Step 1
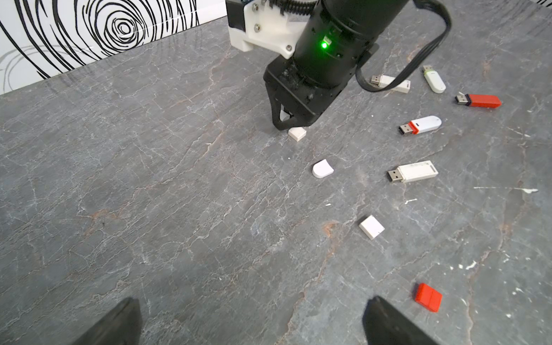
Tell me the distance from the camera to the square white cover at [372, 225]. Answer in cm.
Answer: Roughly 25.7 centimetres
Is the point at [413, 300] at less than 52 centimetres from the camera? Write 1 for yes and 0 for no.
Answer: 1
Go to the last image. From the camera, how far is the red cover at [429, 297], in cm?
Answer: Roughly 22.7 centimetres
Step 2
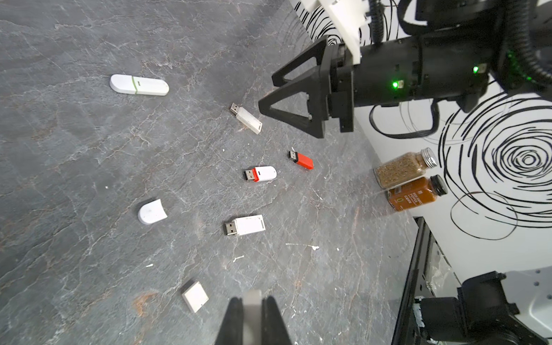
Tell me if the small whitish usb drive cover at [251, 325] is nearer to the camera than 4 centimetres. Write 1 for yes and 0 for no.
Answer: 0
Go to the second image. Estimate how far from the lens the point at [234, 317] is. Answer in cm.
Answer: Roughly 7.9 centimetres
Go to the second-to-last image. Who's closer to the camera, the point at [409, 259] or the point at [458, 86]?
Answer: The point at [409, 259]
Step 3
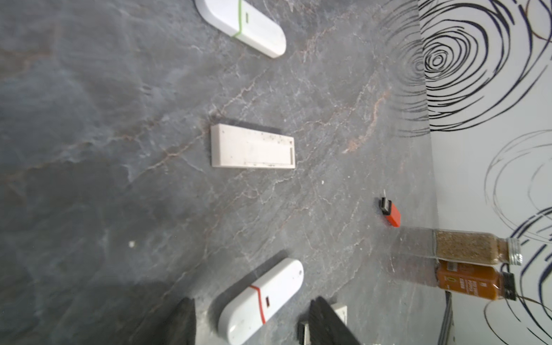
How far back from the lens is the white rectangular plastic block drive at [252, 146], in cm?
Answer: Roughly 11.7 centimetres
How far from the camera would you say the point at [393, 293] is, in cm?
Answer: Roughly 29.8 centimetres
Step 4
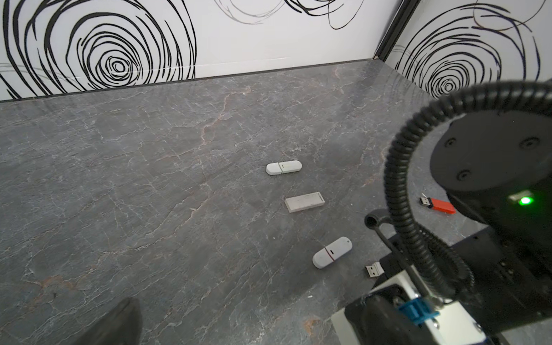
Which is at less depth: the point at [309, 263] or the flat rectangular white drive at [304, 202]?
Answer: The point at [309, 263]
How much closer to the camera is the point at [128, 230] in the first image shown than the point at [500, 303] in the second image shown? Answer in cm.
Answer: 12.6 centimetres
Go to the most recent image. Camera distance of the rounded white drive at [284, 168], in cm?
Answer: Roughly 36.7 centimetres
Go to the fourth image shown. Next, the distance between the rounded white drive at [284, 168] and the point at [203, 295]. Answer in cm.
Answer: Roughly 19.9 centimetres
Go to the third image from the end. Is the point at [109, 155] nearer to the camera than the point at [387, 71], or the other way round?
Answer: The point at [109, 155]
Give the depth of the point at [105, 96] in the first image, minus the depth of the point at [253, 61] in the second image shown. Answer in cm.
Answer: -7.6 centimetres
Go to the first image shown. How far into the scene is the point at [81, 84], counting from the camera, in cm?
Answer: Roughly 35.5 centimetres
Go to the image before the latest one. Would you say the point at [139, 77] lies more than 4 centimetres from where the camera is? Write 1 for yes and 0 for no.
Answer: 1
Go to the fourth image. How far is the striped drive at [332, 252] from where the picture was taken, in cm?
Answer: Roughly 30.1 centimetres
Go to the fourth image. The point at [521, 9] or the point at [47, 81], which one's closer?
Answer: The point at [47, 81]
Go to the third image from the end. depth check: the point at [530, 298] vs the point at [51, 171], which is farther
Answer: The point at [530, 298]
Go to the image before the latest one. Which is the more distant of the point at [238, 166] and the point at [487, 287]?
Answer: The point at [487, 287]
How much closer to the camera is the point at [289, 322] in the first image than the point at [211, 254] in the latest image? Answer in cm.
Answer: 5.0 centimetres
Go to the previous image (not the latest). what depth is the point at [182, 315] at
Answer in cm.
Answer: Roughly 7.9 centimetres
